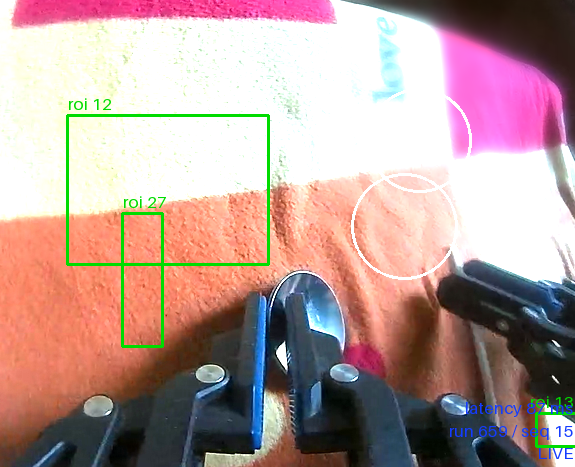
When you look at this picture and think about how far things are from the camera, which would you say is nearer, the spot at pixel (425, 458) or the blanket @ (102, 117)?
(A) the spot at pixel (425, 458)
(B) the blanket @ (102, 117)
A
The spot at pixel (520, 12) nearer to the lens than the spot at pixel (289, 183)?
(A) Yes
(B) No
B
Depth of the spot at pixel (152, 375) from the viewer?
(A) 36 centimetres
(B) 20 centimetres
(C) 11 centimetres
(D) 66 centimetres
C
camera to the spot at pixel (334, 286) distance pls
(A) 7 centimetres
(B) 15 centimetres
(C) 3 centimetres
B
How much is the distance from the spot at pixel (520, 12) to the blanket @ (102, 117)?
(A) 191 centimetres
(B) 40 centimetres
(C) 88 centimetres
C
